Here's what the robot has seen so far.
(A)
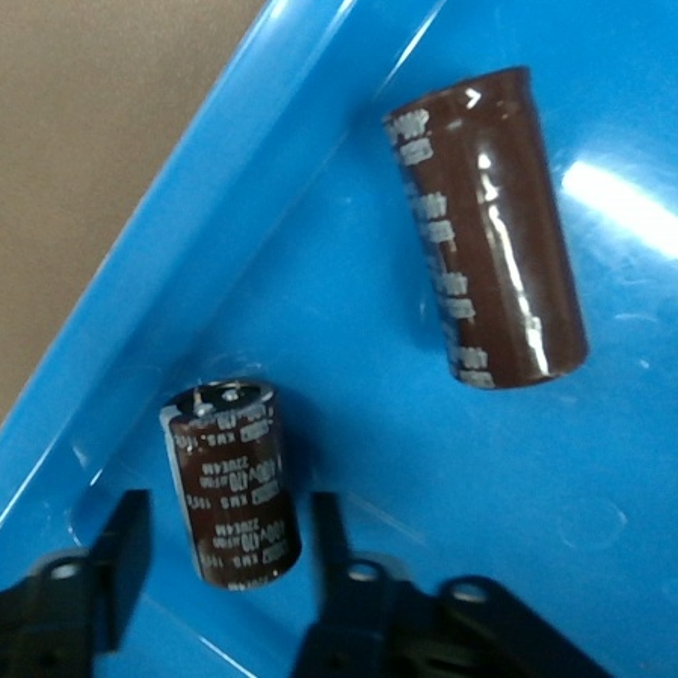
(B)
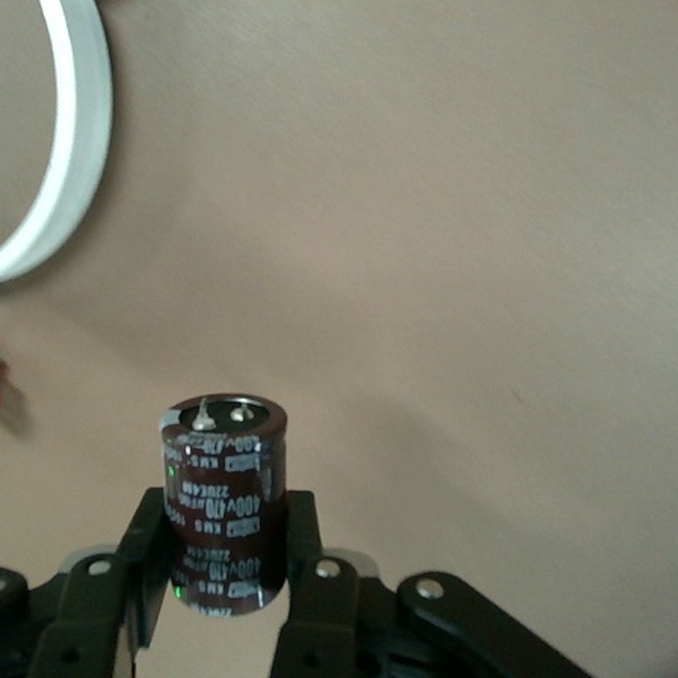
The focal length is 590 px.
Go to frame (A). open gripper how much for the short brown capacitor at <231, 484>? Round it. Just about 1 inch.
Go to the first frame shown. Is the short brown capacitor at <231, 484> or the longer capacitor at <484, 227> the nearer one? I'd say the longer capacitor.
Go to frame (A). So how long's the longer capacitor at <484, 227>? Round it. That's around 2 inches.
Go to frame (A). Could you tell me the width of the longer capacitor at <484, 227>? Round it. It's about 1 inch across.
